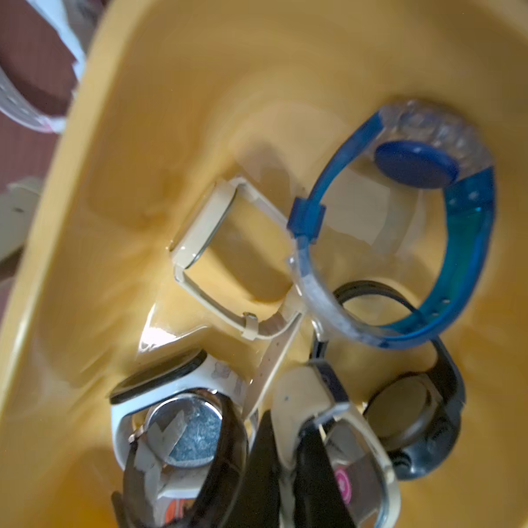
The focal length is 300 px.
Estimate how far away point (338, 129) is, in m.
0.116
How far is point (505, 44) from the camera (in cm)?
6.6
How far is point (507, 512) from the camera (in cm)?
10.5
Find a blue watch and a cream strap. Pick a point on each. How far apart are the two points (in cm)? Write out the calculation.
Blue watch: at (418, 141), depth ≈ 9.4 cm
Cream strap: at (72, 17), depth ≈ 9.9 cm
Gap across the image ≈ 12.1 cm
Depth gap = 9.9 − 9.4 = 0.5 cm
Distance = √(gap across the image² + depth gap²) = √(12.1² + 0.5²) = 12.1 cm
